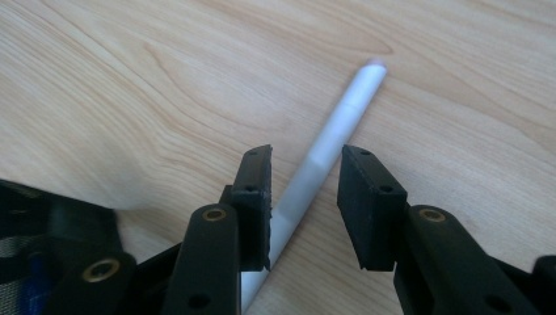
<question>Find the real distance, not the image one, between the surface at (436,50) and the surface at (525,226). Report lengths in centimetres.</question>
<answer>Around 9.1 cm, point to point.</answer>
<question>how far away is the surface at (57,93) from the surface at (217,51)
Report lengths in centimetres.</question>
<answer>approx 9.4 cm</answer>
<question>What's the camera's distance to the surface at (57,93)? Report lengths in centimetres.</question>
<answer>Depth: 15.9 cm.</answer>
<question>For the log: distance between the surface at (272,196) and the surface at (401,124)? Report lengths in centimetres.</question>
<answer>Looks like 7.1 cm.</answer>
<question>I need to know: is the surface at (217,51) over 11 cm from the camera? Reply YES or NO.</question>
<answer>YES</answer>
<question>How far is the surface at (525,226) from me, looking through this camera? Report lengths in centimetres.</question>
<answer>It's about 12.0 cm away.</answer>
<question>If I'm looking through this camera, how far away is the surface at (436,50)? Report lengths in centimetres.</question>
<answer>Close to 14.5 cm.</answer>
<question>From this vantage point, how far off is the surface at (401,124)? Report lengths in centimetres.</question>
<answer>13.6 cm, roughly.</answer>
